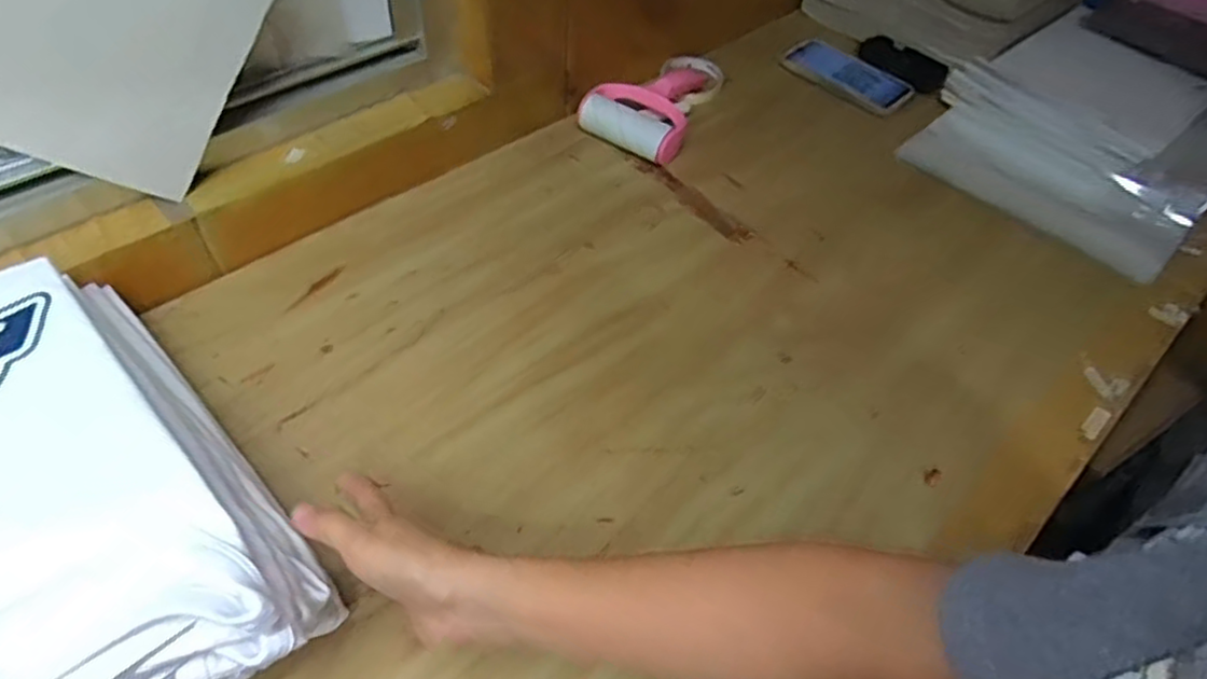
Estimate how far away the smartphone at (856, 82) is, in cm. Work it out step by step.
Edge pixels: (790, 48), (903, 104)
True size across the line of sight ≈ 16.3 cm
Size in pixels = √((903 - 790)² + (104 - 48)²) = 126 px
Focal length ≈ 700 px
Distance = focal length · true size / size in pixels = 700 · 16.3 / 126 = 90.6 cm
